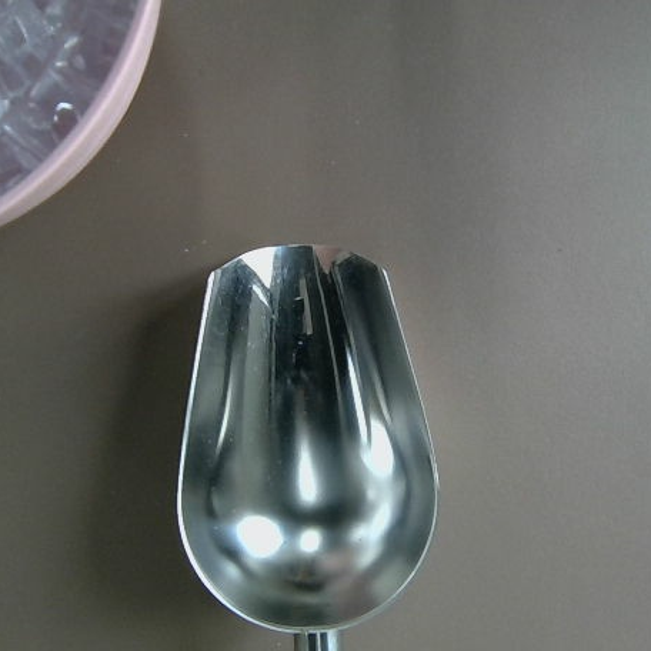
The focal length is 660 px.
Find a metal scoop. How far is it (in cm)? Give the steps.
Position in the image: (307, 500)
Opposite edges: (182, 465), (434, 465)
Span in the image = 434 - 182 = 252 px
Actual span ~ 9.7 cm
Depth = focal length * actual span / span in the image = 660 * 9.7 / 252 = 25.4 cm
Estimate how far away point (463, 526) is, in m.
0.298
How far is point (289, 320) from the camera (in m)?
0.268
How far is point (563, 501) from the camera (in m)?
0.301
